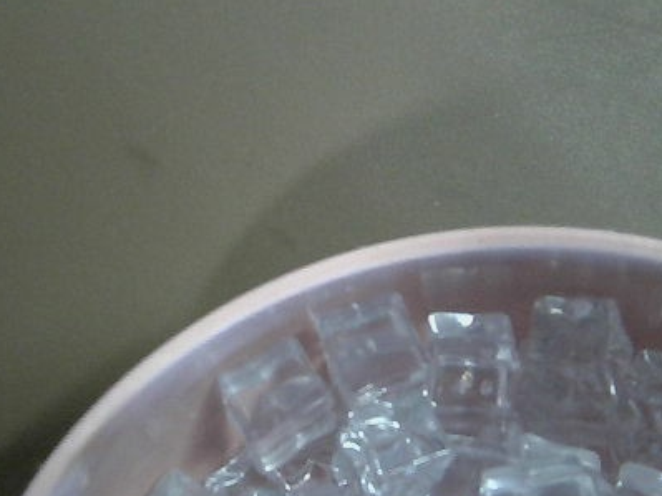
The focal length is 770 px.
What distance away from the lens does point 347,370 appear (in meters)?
0.178

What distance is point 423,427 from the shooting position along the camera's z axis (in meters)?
0.178

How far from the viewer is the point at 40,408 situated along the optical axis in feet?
0.748

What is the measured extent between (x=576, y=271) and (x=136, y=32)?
14.3 cm

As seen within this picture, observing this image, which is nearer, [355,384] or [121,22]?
[355,384]

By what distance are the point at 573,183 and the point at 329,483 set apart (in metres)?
0.112

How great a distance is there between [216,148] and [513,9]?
0.309 ft

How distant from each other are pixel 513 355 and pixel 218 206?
3.81 inches

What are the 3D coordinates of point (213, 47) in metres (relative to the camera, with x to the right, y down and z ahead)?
(-0.034, -0.059, 0.225)

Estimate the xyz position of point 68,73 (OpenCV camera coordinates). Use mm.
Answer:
(-77, -51, 225)

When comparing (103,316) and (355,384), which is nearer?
(355,384)

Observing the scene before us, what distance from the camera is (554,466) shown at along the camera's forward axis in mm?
173

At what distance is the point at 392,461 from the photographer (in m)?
0.176

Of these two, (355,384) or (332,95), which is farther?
(332,95)

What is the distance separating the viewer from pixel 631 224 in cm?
22.6

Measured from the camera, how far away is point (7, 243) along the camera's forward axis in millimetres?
227

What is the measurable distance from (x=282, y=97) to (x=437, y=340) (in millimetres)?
90

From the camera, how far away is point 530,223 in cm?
22.6

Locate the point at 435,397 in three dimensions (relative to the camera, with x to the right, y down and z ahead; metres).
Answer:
(0.024, 0.035, 0.179)

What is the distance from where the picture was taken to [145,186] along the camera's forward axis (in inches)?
8.90

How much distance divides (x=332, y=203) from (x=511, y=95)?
60 mm
